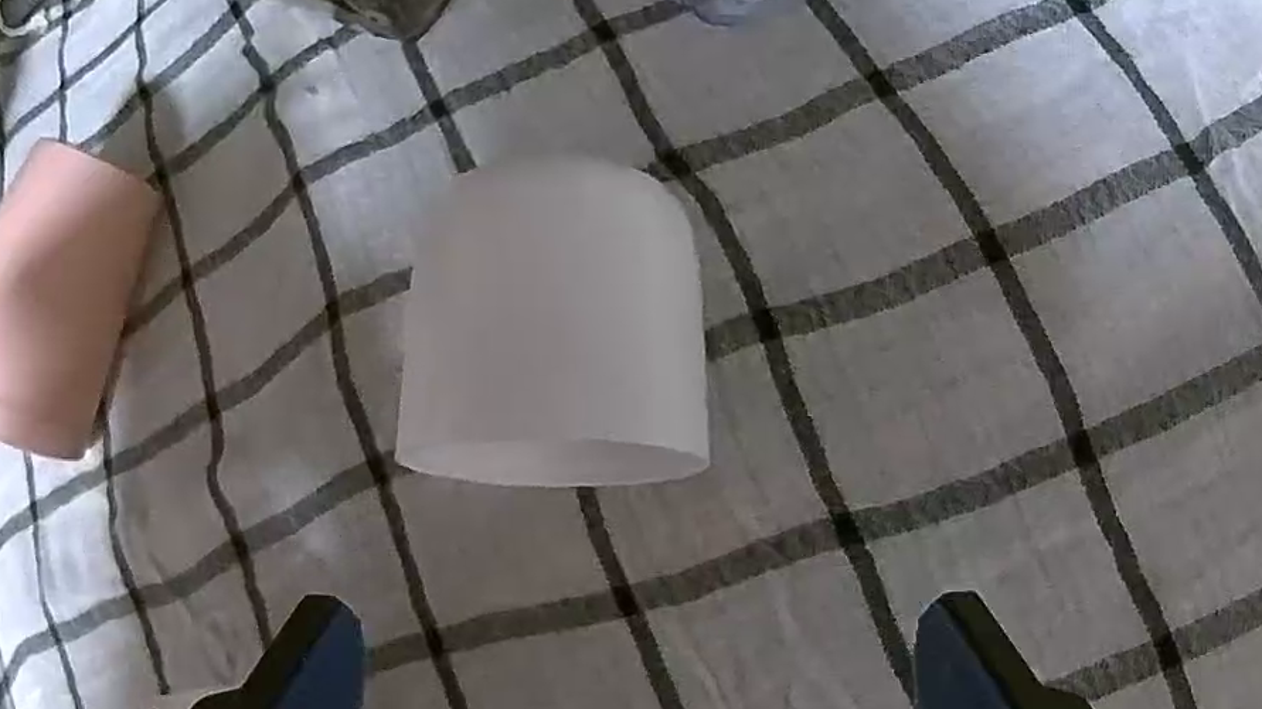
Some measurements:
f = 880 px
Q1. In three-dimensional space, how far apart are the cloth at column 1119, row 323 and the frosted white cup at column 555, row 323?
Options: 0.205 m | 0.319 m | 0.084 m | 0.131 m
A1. 0.131 m

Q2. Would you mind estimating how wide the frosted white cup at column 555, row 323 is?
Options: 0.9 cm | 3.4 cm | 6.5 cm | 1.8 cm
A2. 6.5 cm

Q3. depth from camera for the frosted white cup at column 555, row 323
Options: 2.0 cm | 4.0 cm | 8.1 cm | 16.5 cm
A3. 16.5 cm

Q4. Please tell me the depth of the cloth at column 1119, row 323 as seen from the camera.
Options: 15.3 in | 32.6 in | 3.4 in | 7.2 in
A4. 7.2 in

